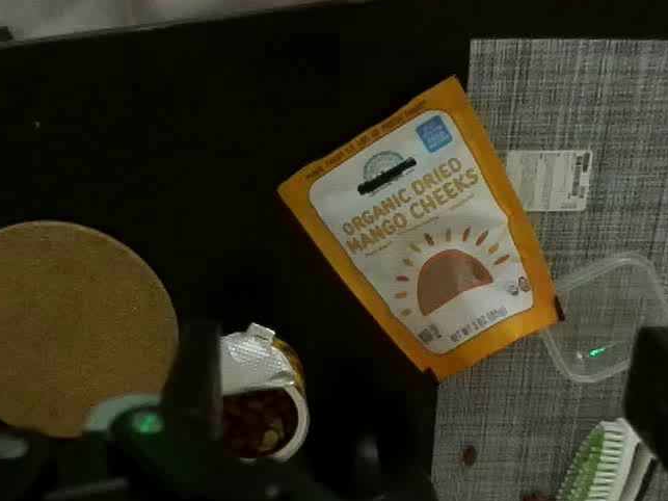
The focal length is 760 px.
Can you see an orange mango bag? (Y/N)
Answer:
Y
Compute the depth of the paper label at pixel (551,182) in camera coordinates. In centimeters, please.
Answer:
That's 56.2 cm.
the depth at the brush at pixel (607,469), in centimeters?
Answer:
It's roughly 61.6 cm from the lens.
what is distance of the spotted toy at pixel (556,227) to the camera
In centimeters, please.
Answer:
I can't answer that: there isn't a spotted toy in the photo.
